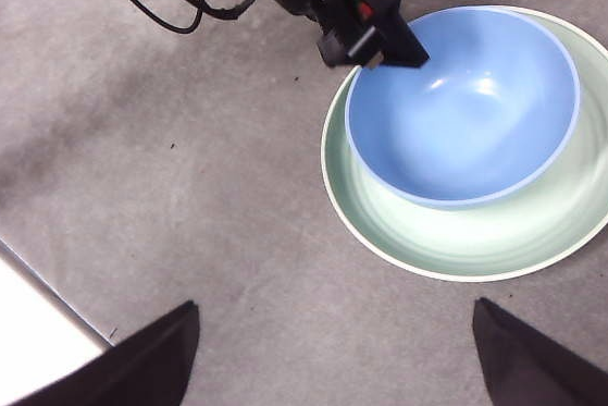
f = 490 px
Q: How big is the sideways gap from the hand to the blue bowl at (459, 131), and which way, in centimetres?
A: That's 8.8 cm to the right.
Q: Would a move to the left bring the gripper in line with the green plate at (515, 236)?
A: No
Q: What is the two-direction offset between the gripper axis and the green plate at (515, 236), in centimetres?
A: You'd move 11.2 cm to the right and 6.2 cm down.
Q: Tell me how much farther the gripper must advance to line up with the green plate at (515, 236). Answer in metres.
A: Around 0.175 m to go.
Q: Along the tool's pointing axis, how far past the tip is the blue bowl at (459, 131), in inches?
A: 9.5 in in the pointing direction.
